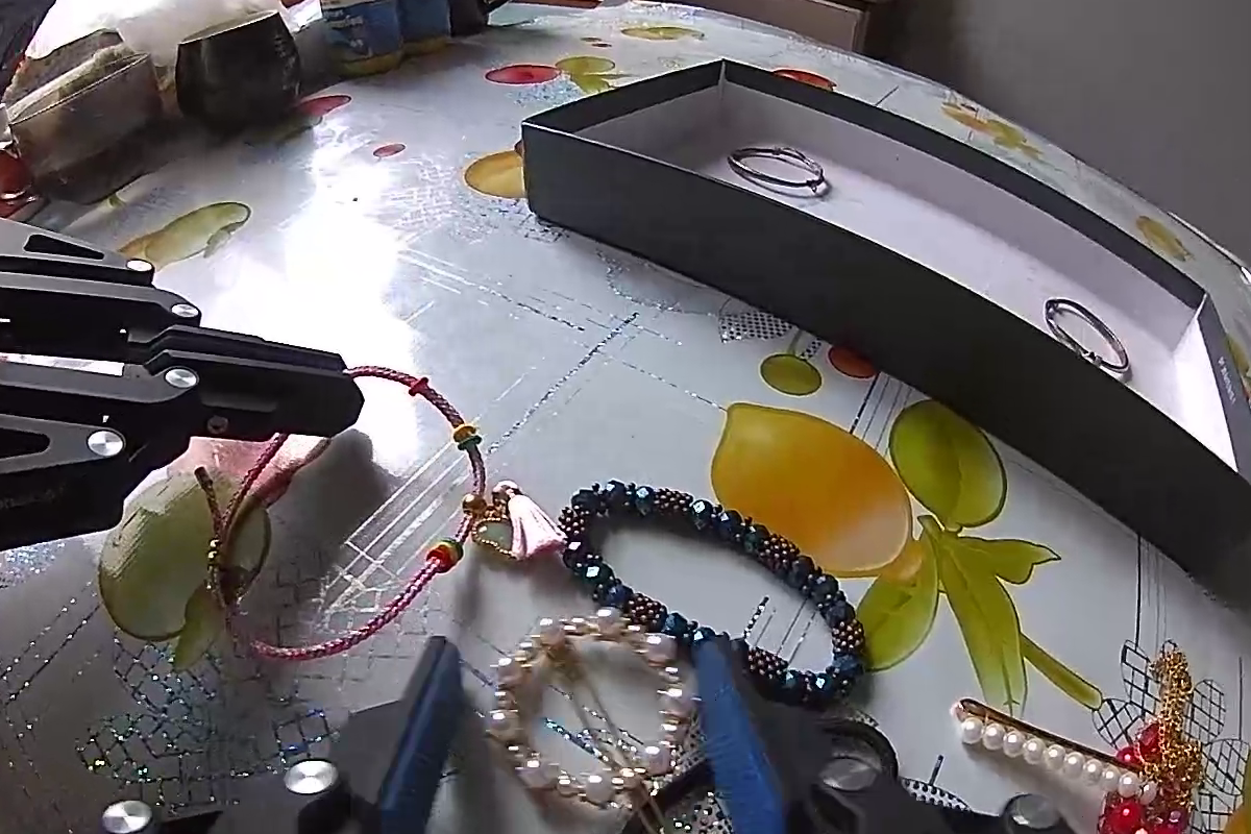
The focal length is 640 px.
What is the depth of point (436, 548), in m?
0.138
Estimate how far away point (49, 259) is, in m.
0.117
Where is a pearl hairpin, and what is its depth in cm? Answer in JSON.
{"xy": [636, 764], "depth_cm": 11.6}
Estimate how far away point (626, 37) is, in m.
0.467
